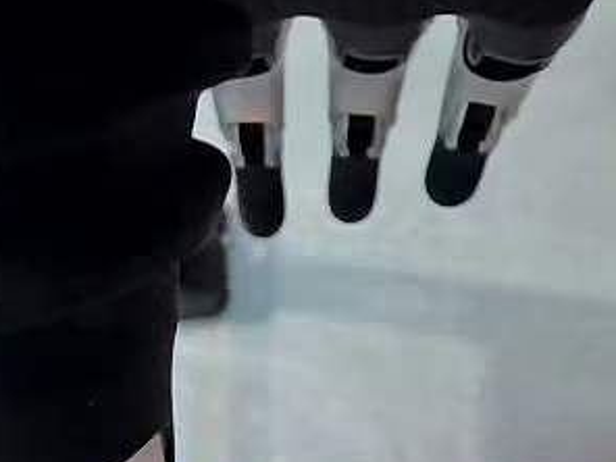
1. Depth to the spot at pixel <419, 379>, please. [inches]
12.2
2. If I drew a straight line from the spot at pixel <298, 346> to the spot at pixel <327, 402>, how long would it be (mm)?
34
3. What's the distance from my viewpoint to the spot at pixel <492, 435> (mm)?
292
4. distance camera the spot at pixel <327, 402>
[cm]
31.8
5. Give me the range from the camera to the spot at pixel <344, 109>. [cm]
14.4
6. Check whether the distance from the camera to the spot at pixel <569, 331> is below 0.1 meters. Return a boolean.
False
